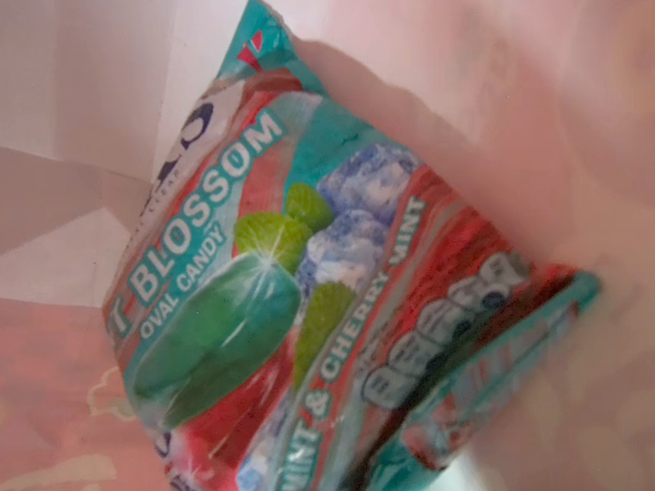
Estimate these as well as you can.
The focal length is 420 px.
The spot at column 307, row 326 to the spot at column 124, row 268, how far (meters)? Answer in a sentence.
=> The spot at column 307, row 326 and the spot at column 124, row 268 sit about 0.06 m from each other.
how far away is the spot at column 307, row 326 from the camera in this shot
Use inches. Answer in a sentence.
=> The spot at column 307, row 326 sits 4 in from the camera.
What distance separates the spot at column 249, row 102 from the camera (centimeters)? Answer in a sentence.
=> Along the camera's viewing axis, the spot at column 249, row 102 is 12 cm out.
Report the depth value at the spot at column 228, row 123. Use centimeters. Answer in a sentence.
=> The spot at column 228, row 123 appears at a camera distance of 12 cm.
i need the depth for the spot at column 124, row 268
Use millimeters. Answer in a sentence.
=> The camera is separated from the spot at column 124, row 268 by 138 mm.
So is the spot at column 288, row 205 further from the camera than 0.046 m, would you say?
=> Yes
